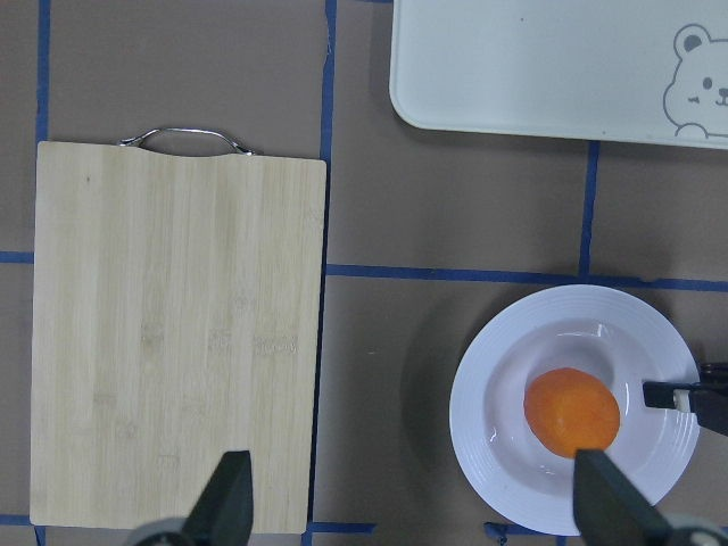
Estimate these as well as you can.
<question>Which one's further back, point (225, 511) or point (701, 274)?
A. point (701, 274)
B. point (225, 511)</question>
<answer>A</answer>
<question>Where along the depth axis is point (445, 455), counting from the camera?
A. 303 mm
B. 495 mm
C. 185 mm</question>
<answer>B</answer>
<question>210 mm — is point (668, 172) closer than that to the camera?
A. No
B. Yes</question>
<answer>A</answer>
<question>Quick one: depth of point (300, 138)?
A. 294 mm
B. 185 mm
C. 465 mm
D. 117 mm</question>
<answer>C</answer>
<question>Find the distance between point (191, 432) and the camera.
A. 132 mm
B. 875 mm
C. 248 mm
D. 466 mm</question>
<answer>D</answer>
